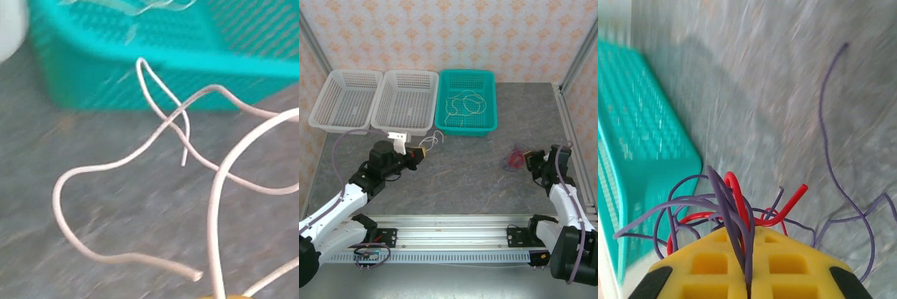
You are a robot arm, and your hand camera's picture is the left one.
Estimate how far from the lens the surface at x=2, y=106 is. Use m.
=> 0.314
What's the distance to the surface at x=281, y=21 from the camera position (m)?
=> 0.401
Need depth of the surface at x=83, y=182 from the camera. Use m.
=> 0.308
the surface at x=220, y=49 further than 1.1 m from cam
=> no
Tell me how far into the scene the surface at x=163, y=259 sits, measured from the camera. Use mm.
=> 301
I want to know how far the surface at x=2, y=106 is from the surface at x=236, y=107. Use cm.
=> 20.8
